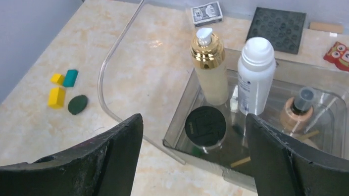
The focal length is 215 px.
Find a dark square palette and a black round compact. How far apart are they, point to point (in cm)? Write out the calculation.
Dark square palette: at (277, 24), depth: about 55.3 cm
Black round compact: at (205, 124), depth: about 32.2 cm
Difference in the image plane: about 29.4 cm
Depth difference = 55.3 - 32.2 = 23.1 cm
Total distance = sqrt(difference in the image plane^2 + depth difference^2) = sqrt(29.4^2 + 23.1^2) = 37.4 cm
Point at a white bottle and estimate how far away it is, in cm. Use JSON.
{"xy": [256, 82], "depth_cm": 24.8}
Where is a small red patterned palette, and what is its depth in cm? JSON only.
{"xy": [346, 56], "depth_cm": 46.9}
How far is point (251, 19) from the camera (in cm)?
60.7
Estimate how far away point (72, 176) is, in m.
0.064
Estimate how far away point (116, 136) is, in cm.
10.0
